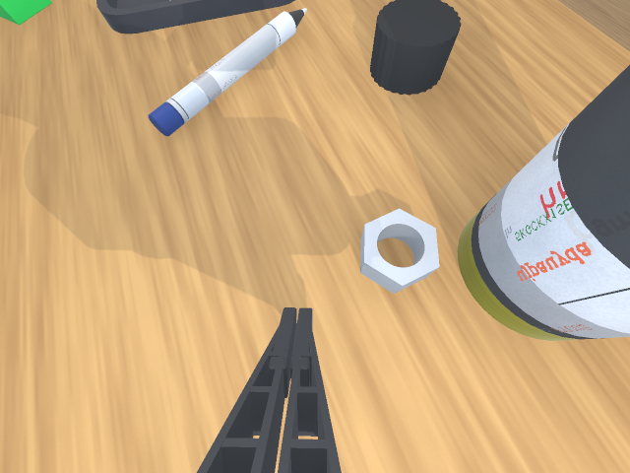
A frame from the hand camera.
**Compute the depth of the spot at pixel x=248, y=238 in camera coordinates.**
Roughly 0.148 metres.

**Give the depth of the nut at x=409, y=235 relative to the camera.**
Roughly 0.135 metres from the viewpoint.

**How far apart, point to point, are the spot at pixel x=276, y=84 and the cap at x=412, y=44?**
About 0.090 metres, straight-line.

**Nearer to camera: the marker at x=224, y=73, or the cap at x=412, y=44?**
The cap is in front.

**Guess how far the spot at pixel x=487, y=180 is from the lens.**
The camera is 0.155 metres from the spot at pixel x=487, y=180.

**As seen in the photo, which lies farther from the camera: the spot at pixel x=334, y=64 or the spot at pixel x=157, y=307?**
The spot at pixel x=334, y=64, it's more distant.

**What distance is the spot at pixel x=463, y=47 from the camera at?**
Around 0.198 metres.

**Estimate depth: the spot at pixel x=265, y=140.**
Somewhere near 0.174 metres.

